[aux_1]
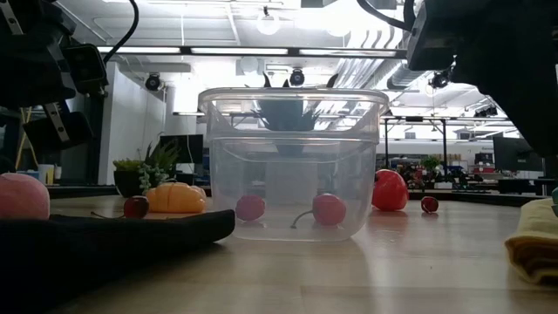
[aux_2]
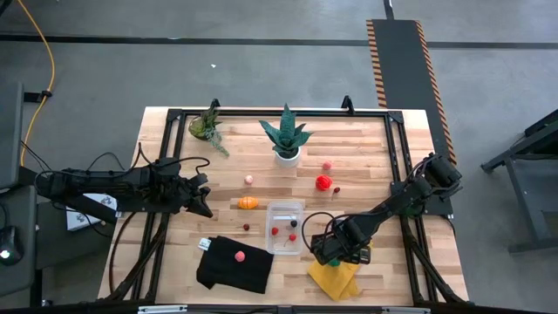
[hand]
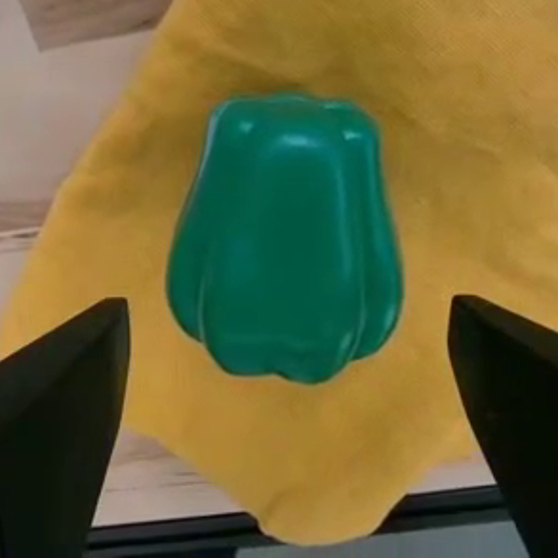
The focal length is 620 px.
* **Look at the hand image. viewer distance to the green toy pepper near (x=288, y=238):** 4.3 in
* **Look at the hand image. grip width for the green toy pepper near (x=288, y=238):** 1.6 in
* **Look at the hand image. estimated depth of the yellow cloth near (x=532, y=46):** 4.7 in
